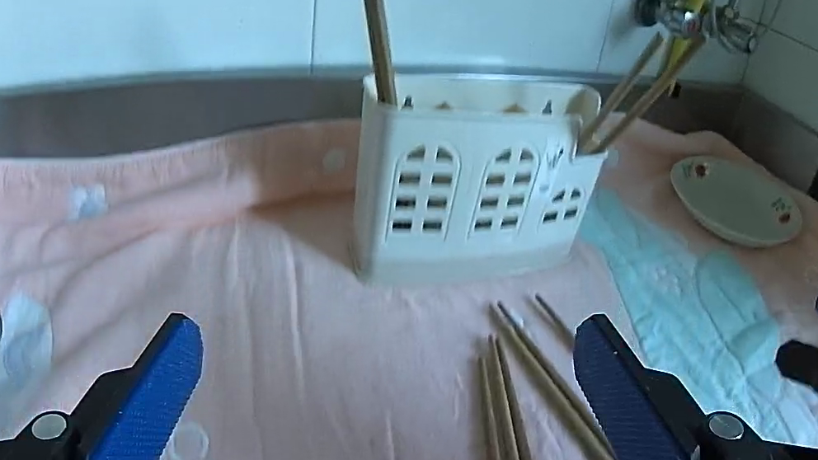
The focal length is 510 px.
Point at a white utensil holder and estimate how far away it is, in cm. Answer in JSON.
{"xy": [472, 182], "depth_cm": 34.8}
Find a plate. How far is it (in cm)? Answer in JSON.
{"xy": [733, 201], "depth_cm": 52.9}
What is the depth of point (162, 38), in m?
0.39
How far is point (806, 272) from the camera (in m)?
0.42
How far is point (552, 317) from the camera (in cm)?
36.3
